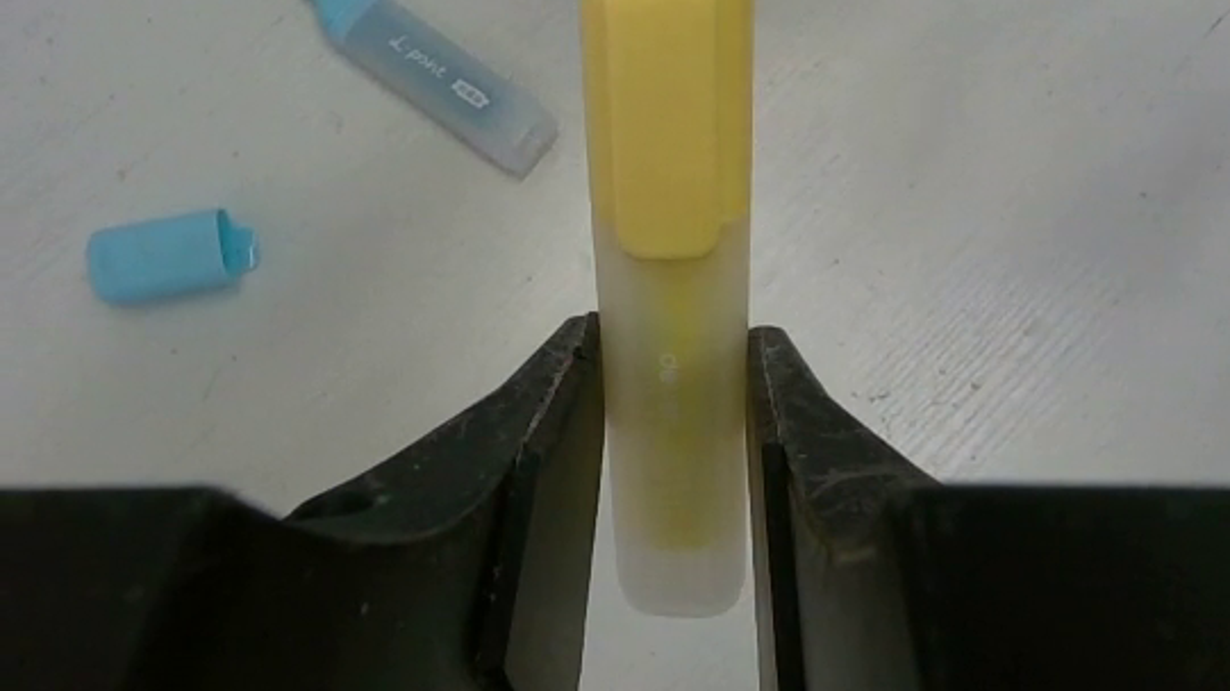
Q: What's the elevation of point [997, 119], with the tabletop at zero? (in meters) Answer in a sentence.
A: It's 0.000 m up.
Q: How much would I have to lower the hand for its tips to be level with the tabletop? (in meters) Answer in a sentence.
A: The tips are 0.145 m up.
